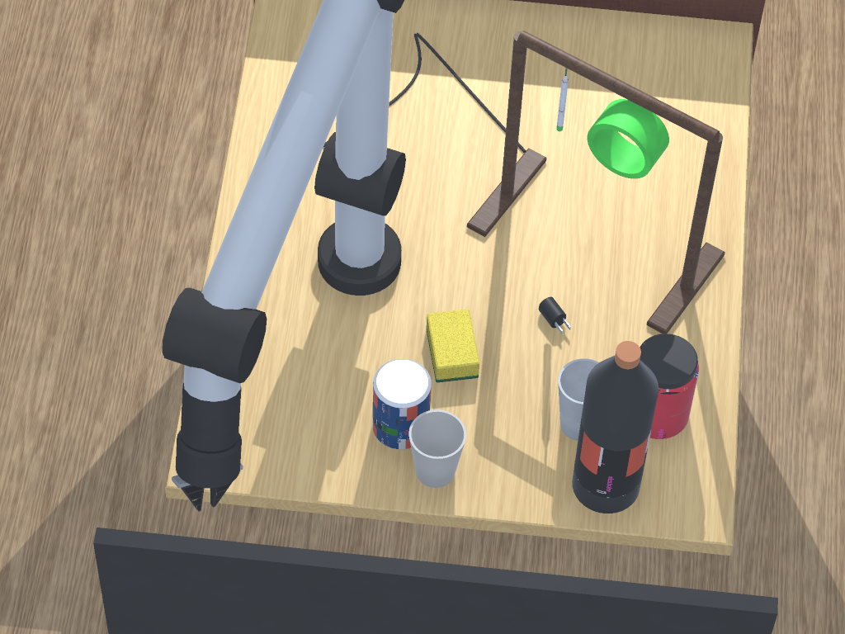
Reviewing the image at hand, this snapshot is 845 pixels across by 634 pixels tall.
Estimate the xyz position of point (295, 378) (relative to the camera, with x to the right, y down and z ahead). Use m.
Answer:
(-0.168, 0.081, 3.357)

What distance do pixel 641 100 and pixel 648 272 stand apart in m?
0.346

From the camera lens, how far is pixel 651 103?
319.2 centimetres

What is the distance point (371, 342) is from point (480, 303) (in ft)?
0.526

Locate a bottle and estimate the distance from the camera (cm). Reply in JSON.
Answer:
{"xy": [615, 431], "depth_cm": 308.9}

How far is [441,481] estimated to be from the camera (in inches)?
128.08

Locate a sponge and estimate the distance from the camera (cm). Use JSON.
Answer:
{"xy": [452, 346], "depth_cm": 334.8}

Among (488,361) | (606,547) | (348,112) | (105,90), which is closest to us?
(348,112)

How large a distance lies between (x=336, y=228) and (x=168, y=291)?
103.7 centimetres

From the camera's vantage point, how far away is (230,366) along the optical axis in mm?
2884

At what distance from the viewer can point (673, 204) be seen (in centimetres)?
353.4

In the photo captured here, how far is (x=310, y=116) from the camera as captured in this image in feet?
9.621

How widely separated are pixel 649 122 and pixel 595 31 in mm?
533

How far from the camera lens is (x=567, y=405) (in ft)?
10.644

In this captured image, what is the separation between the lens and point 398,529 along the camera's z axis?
411.2 centimetres

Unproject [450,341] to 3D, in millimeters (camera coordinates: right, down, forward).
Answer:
(36, 32, 3352)

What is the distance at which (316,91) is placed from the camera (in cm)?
293.5

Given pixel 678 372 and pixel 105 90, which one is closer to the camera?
pixel 678 372

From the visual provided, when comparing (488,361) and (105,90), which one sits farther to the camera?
(105,90)
